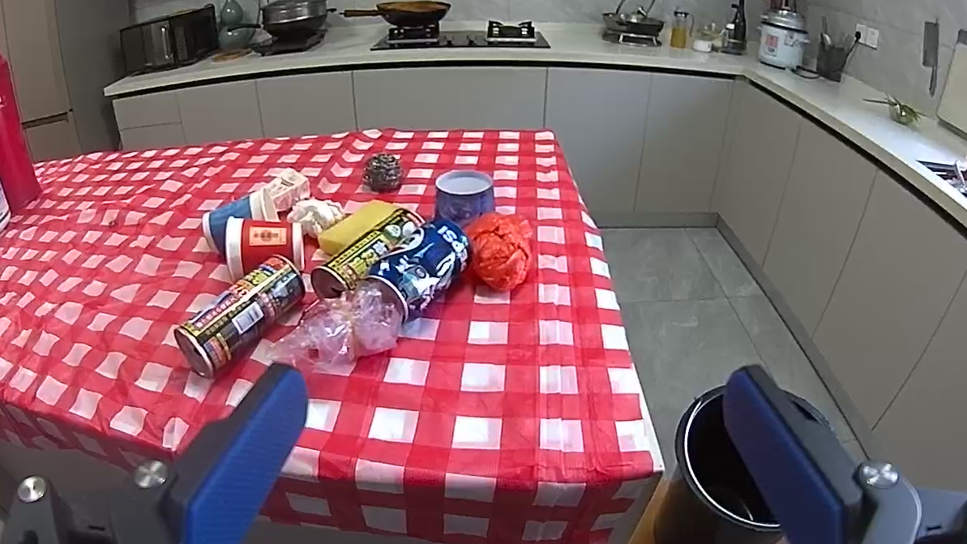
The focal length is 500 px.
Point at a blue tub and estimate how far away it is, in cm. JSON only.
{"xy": [463, 194], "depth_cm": 55.0}
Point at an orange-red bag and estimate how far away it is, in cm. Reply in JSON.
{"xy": [498, 247], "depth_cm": 47.7}
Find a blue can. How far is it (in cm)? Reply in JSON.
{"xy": [418, 272], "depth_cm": 41.7}
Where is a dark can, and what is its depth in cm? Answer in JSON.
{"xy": [240, 316], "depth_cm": 36.8}
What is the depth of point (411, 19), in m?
1.94
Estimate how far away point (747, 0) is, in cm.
219.4
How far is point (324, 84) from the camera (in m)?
1.81
